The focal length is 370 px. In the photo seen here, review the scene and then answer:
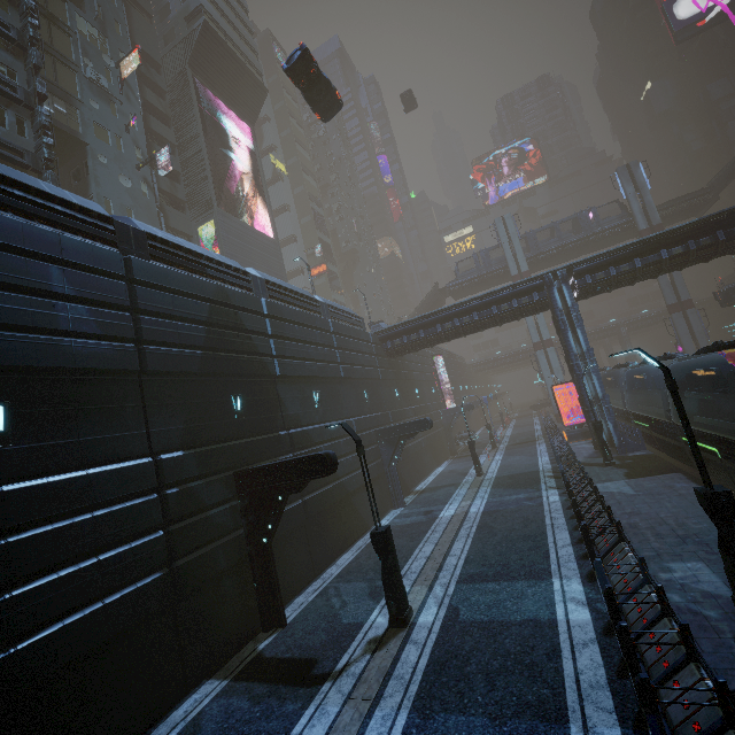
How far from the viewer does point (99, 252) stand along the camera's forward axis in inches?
396

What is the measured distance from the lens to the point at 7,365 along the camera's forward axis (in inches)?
299

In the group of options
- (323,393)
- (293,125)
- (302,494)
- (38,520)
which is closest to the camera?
(38,520)

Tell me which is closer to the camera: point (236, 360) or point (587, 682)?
point (587, 682)

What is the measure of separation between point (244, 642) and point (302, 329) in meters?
12.8

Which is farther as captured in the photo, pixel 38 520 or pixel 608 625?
pixel 608 625

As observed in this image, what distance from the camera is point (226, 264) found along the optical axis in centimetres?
1549

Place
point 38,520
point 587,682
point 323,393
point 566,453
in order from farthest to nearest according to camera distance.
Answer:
1. point 566,453
2. point 323,393
3. point 38,520
4. point 587,682

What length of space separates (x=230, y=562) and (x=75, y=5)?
43.3 metres

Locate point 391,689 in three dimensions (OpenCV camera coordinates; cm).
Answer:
(49, 674, 768)

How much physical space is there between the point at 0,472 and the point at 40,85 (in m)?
25.3

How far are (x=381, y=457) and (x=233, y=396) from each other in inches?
474

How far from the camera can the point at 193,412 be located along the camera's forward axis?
457 inches

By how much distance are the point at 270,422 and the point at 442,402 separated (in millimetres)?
30399

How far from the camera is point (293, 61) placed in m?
19.2

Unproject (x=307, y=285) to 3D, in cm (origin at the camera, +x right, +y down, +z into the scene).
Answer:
(-1034, -1408, 6300)

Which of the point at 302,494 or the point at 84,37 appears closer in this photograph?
the point at 302,494

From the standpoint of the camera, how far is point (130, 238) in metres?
11.6

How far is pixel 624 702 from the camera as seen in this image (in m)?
6.10

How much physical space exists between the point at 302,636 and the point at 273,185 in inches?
2751

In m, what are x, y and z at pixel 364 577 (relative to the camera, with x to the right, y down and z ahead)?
(-0.11, 7.77, 13.62)

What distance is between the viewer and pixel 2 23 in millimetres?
20406

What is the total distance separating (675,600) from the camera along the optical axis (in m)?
8.27
